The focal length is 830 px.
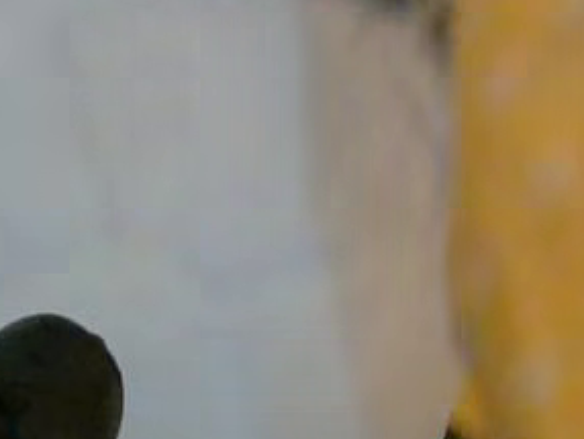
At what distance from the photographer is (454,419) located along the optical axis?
196mm

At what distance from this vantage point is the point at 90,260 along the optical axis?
240 mm

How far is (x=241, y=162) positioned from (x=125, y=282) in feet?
0.169

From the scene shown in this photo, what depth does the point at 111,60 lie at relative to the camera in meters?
0.281

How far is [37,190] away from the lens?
252mm

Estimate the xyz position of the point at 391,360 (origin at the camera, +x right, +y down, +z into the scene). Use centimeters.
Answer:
(2.6, 3.7, 21.5)

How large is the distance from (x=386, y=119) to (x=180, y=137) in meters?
0.065

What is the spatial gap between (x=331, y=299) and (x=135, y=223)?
0.205 feet

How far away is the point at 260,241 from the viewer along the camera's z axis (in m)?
0.240

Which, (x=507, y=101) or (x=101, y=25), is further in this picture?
(x=101, y=25)

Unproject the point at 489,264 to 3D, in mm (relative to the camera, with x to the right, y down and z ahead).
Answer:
(44, 10, 185)

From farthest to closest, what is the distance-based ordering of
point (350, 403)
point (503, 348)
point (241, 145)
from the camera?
point (241, 145) → point (350, 403) → point (503, 348)

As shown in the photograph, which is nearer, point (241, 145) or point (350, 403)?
point (350, 403)

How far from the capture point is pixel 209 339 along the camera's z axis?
8.86 inches

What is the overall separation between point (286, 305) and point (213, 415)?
0.118 ft

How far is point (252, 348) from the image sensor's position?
223 mm

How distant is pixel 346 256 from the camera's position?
0.235 meters

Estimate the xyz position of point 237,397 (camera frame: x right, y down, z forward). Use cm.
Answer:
(-1.4, 4.7, 21.7)

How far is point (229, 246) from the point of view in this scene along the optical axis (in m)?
0.239

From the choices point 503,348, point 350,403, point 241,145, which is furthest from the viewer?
point 241,145

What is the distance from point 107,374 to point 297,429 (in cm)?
12.0

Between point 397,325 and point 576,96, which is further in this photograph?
point 397,325
